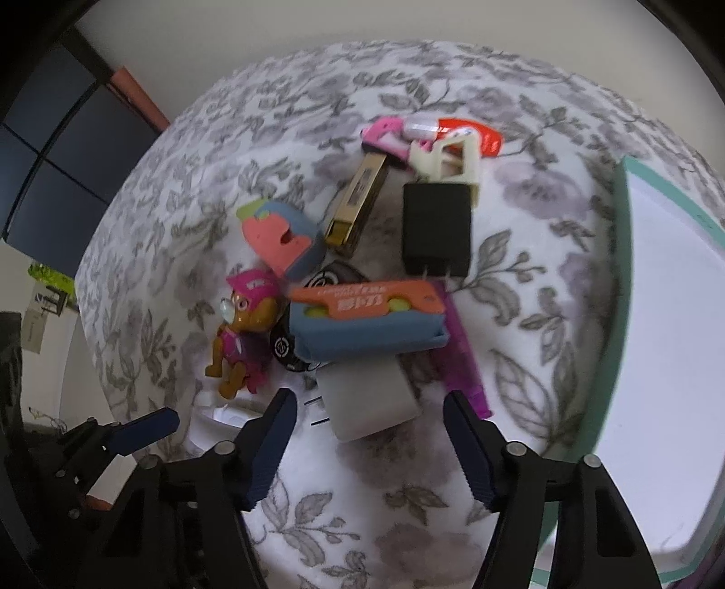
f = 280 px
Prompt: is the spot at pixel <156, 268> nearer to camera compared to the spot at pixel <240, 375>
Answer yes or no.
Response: No.

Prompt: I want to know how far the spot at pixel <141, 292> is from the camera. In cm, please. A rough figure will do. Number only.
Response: 25

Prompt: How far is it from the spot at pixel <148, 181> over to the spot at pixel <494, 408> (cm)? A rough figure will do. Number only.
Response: 61

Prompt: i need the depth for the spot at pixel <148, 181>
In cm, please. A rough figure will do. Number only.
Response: 35

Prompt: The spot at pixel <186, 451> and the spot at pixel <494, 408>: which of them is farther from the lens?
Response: spot at pixel <186, 451>

